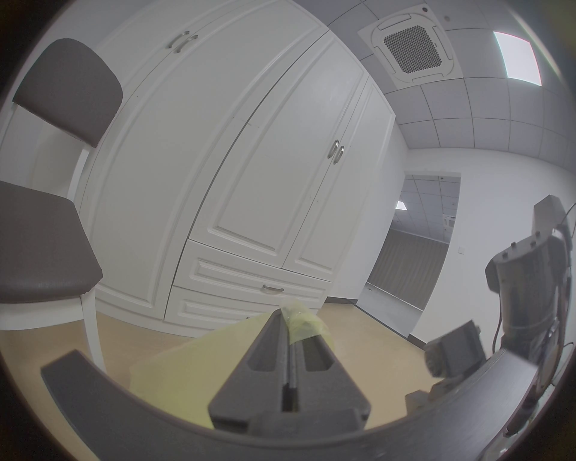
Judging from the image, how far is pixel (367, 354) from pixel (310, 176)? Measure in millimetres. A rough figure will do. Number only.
1345
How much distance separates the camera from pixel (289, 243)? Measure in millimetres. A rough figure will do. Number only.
669
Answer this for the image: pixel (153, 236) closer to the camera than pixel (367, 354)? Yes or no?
yes
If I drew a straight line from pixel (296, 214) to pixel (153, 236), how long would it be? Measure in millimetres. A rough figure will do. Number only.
534
